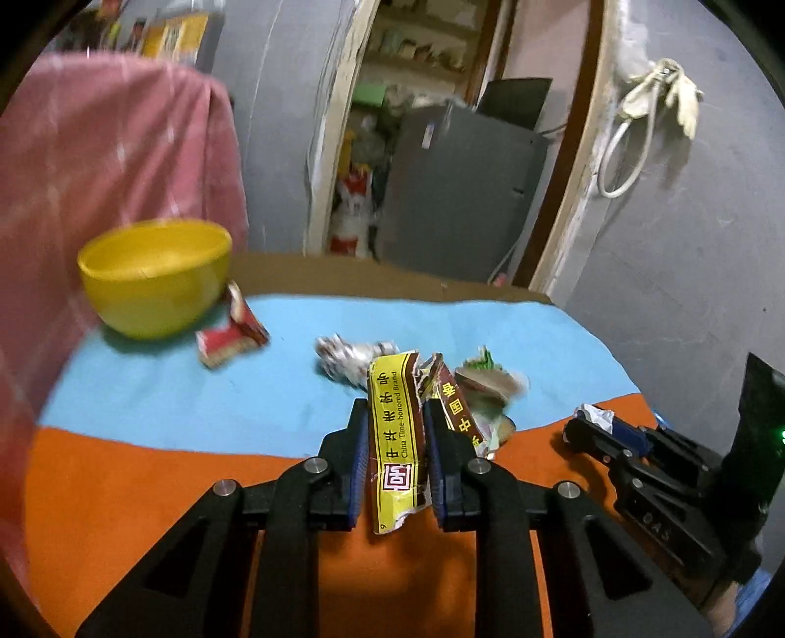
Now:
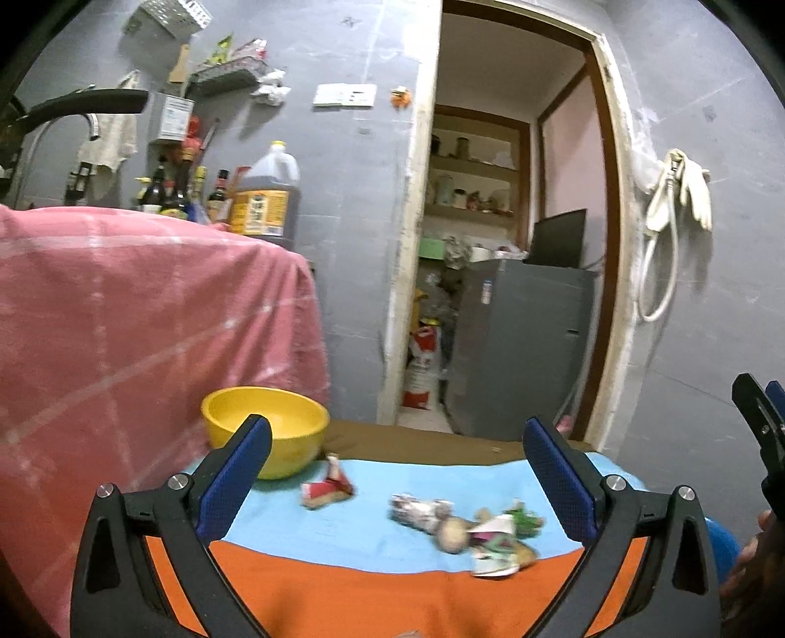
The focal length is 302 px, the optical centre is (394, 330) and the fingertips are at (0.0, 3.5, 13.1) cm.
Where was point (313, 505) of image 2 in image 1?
[213, 362]
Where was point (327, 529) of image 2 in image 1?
[235, 397]
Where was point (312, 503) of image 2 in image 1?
[211, 359]
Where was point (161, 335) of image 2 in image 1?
[28, 178]
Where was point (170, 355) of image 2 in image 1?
[40, 201]
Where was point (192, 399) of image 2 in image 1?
[71, 255]
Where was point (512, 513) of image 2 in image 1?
[476, 366]
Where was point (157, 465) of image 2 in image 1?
[42, 354]
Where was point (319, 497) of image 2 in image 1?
[220, 349]
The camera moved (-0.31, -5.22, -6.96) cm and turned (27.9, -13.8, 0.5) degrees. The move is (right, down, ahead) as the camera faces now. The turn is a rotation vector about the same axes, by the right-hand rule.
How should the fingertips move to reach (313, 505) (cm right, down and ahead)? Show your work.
In image 1: (213, 362)
Lens distortion: too large to triangulate
Estimated depth ≈ 23.4 cm
Right of the camera ≈ -7.3 cm
Down from the camera ≈ 15.8 cm
Offset = (right, down, depth) - fingertips = (-7.3, 15.8, 23.4) - (0.0, 3.5, 13.1) = (-7.3, 12.3, 10.3) cm
Is that point where the fingertips would close? no
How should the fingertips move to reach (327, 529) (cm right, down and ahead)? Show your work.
In image 1: (235, 397)
Lens distortion: too large to triangulate
Estimated depth ≈ 21.4 cm
Right of the camera ≈ -5.8 cm
Down from the camera ≈ 17.1 cm
Offset = (right, down, depth) - fingertips = (-5.8, 17.1, 21.4) - (0.0, 3.5, 13.1) = (-5.8, 13.6, 8.3) cm
Is that point where the fingertips would close? no
